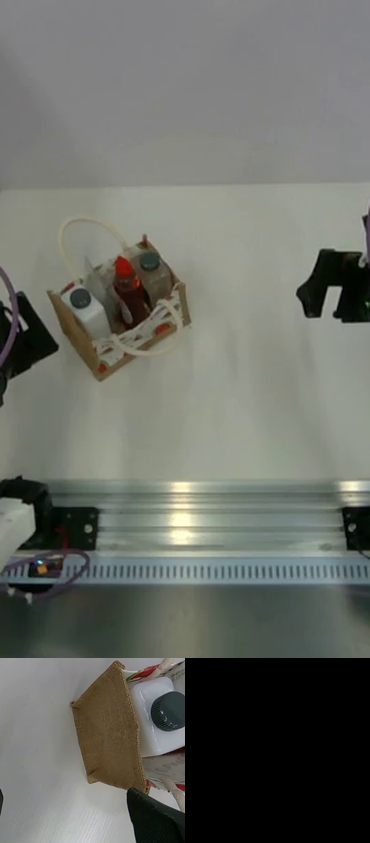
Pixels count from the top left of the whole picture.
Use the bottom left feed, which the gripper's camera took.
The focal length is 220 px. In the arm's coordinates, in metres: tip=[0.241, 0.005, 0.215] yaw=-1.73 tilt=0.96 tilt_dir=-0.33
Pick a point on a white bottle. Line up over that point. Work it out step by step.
White bottle: at (149, 732)
Going straight down, the gripper lands at: (35, 786)
Error right in the image ≈ 0.098 m
Error up in the image ≈ 0.056 m
Image right, in the arm's axes = (cos(yaw), sin(yaw)) = (cos(-1.73), sin(-1.73)) = (-0.159, -0.987)
Image up, in the arm's axes = (-sin(yaw), cos(yaw)) = (0.987, -0.159)
Move = error right · image right + error up · image up = 0.098 · (-0.159, -0.987) + 0.056 · (0.987, -0.159) = (0.040, -0.106) m
Goal = tip + move = (0.241, 0.005) + (0.040, -0.106) = (0.281, -0.101) m
Distance to move = √(0.040² + (-0.106)²) = 0.113 m
Lined up before moving (within 0.02 m)? 0.113 ≥ 0.02, so no
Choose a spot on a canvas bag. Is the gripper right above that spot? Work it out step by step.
Canvas bag: at (111, 727)
Going straight down, the gripper lands at: (35, 786)
Error right in the image ≈ 0.083 m
Error up in the image ≈ 0.075 m
Image right, in the arm's axes = (cos(yaw), sin(yaw)) = (cos(-1.73), sin(-1.73)) = (-0.159, -0.987)
Image up, in the arm's axes = (-sin(yaw), cos(yaw)) = (0.987, -0.159)
Move = error right · image right + error up · image up = 0.083 · (-0.159, -0.987) + 0.075 · (0.987, -0.159) = (0.061, -0.094) m
Goal = tip + move = (0.241, 0.005) + (0.061, -0.094) = (0.302, -0.089) m
Distance to move = √(0.061² + (-0.094)²) = 0.112 m
Lined up (within 0.02 m)? 0.112 ≥ 0.02, so no
